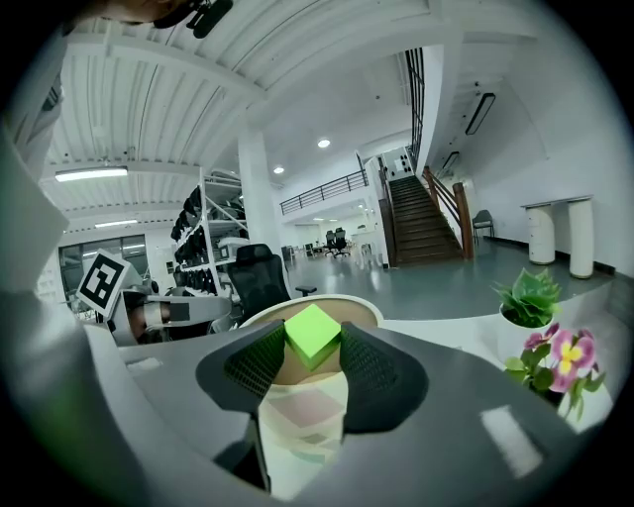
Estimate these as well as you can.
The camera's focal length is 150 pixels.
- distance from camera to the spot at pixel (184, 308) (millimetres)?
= 130
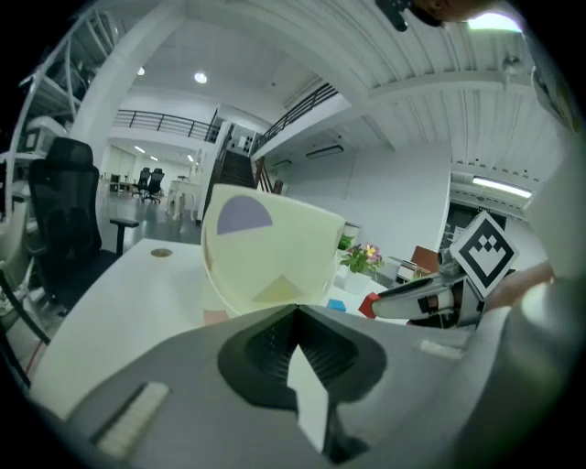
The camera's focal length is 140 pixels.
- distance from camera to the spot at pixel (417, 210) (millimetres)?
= 1734
